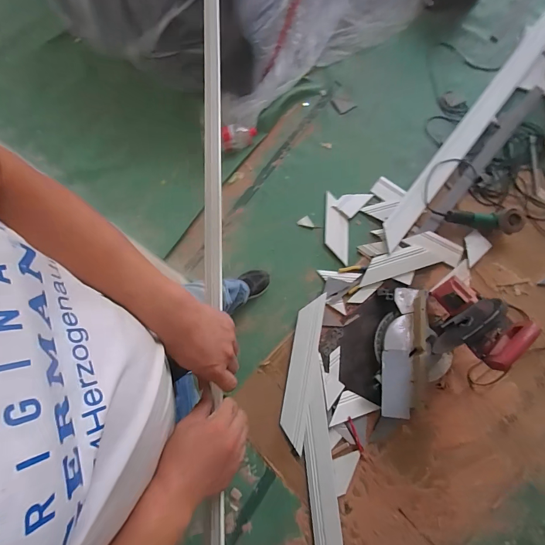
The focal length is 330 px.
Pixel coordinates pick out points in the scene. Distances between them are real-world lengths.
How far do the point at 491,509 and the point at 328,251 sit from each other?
3.621ft

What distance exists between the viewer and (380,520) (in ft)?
3.854

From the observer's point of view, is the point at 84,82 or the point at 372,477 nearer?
the point at 372,477

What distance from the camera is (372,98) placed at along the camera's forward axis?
1.614 meters

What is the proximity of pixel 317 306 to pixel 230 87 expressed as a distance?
1.047 m

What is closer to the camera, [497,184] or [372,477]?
[372,477]

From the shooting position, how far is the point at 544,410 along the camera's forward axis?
1.284 meters

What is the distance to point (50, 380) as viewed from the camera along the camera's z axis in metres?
0.224

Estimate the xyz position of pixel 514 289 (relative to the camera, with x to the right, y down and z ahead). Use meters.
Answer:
(1.005, 0.069, 1.377)

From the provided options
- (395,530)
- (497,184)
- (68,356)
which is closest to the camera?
(68,356)

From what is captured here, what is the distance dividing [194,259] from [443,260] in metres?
1.060

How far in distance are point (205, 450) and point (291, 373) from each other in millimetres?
925

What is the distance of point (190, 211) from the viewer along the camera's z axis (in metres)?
1.489

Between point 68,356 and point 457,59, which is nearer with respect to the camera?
point 68,356

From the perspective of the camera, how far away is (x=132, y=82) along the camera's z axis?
1539 mm

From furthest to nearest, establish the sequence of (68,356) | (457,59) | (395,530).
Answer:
(457,59)
(395,530)
(68,356)

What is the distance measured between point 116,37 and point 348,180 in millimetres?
1221

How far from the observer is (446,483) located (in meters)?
1.220

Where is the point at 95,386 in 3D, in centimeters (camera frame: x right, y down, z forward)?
(-14.4, 9.3, 26.9)

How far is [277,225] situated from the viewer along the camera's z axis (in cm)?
146.6

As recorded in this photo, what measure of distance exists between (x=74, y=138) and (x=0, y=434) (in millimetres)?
1755

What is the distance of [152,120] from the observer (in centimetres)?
151.4

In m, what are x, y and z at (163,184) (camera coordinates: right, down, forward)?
(-0.496, -0.400, 1.511)
